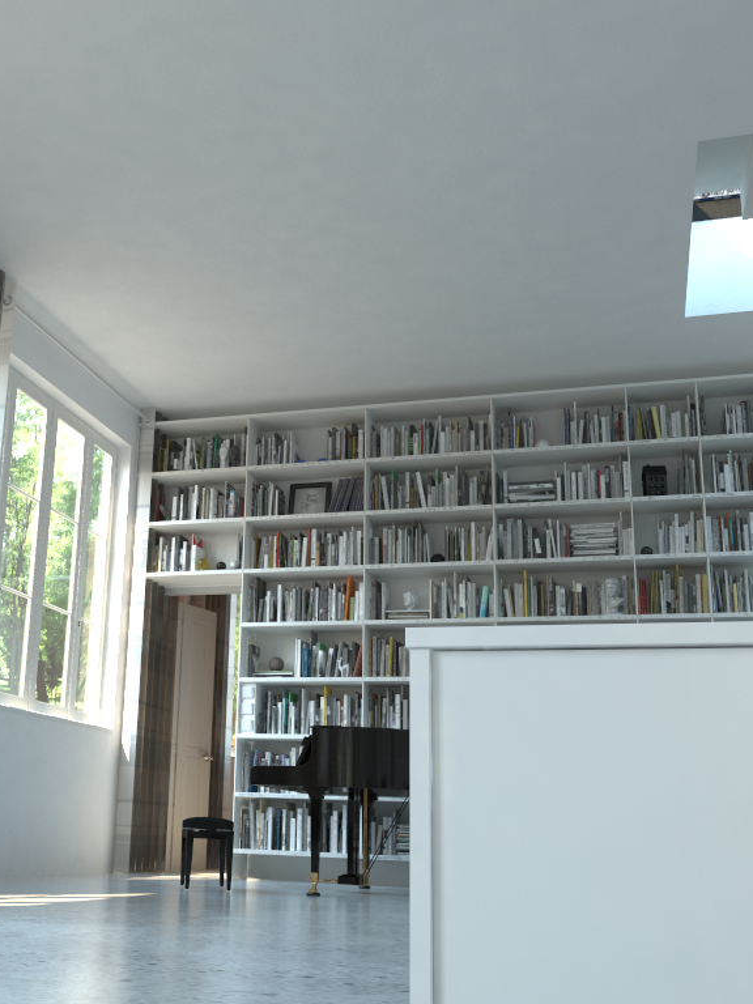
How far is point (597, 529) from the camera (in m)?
7.383
